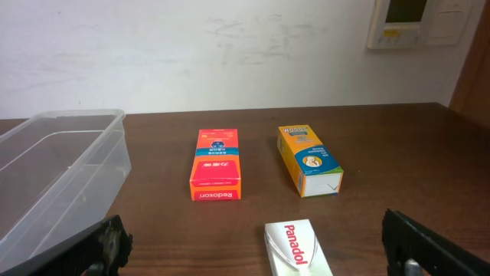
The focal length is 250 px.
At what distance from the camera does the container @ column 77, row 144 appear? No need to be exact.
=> It's about 39 cm away.
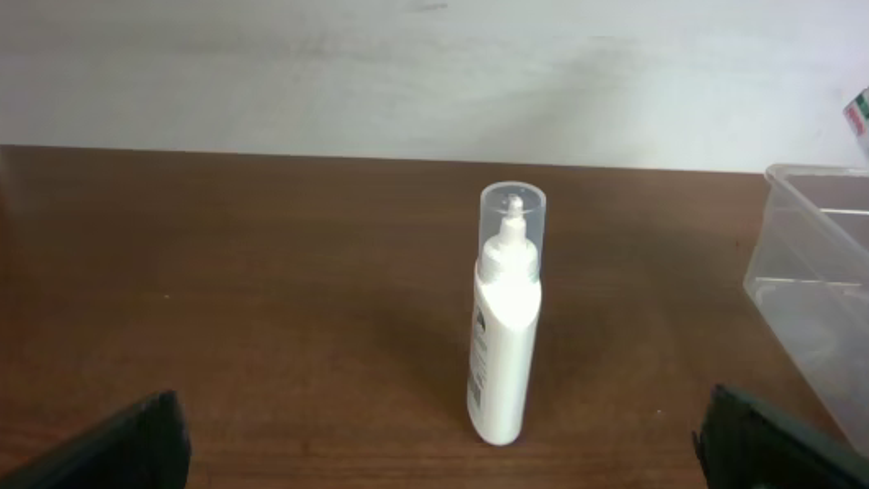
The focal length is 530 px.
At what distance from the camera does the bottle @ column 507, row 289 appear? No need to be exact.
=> It's about 24 cm away.
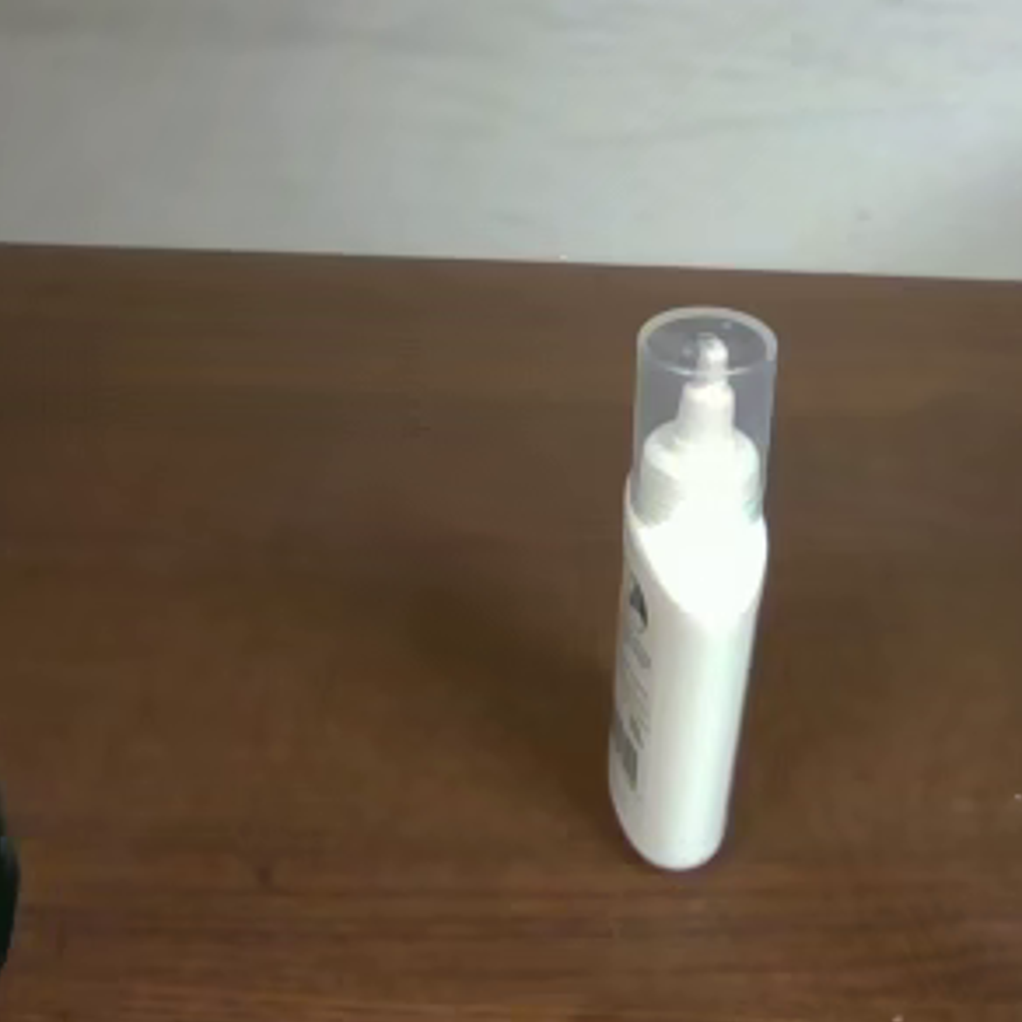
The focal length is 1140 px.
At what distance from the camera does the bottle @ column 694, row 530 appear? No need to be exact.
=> It's about 25 cm away.
